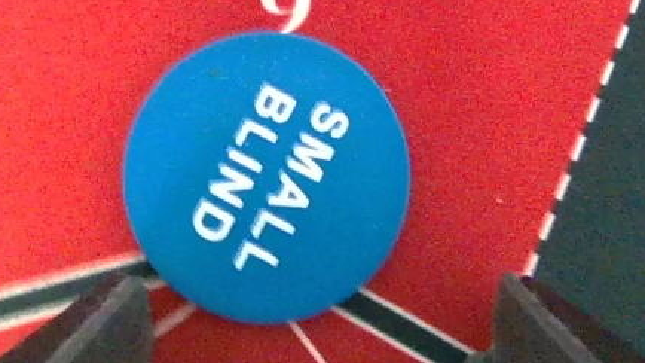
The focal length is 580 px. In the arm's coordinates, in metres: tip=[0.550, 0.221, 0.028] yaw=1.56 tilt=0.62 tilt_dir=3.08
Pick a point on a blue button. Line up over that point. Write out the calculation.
Blue button: at (265, 179)
Going straight down, the gripper lands at: (320, 310)
Offset right in the image ≈ -0.009 m
Offset up in the image ≈ 0.022 m
Image right, in the arm's axes = (cos(yaw), sin(yaw)) = (cos(1.56), sin(1.56)) = (0.011, 1.000)
Image up, in the arm's axes = (-sin(yaw), cos(yaw)) = (-1.000, 0.011)
Move = offset right × image right + offset up × image up = -0.009 × (0.011, 1.000) + 0.022 × (-1.000, 0.011) = (-0.022, -0.009) m
New position = tip + move = (0.550, 0.221) + (-0.022, -0.009) = (0.528, 0.212) m
Distance to move = √((-0.022)² + (-0.009)²) = 0.024 m
Lined up to begin with (within 0.02 m)? 0.024 ≥ 0.02, so no
